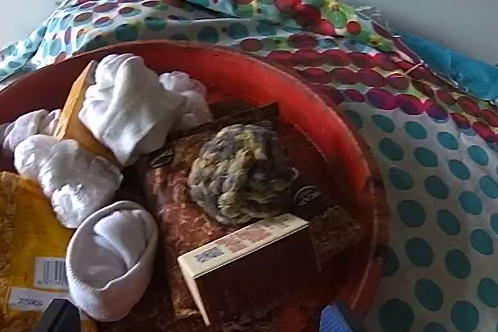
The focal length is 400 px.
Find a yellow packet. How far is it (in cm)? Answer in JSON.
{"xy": [0, 241], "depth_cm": 21.4}
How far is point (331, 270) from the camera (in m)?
0.239
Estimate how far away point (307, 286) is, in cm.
23.6
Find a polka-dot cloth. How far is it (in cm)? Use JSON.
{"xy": [495, 202], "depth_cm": 27.2}
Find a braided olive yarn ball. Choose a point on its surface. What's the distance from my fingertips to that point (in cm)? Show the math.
Where the fingertips would meet: at (198, 298), depth ≈ 13.1 cm
Braided olive yarn ball: at (244, 173), depth ≈ 18.4 cm
Ahead = object depth − fingertip depth = 18.4 − 13.1 = 5.3 cm
Right of the fingertips ≈ 2.2 cm
Down from the fingertips ≈ -4.5 cm
Straight-line distance = √(ahead² + right² + down²) = √(5.3² + 2.2² + (-4.5)²) = 7.3 cm
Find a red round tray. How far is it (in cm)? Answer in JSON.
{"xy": [369, 196], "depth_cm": 23.6}
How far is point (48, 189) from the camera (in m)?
0.226
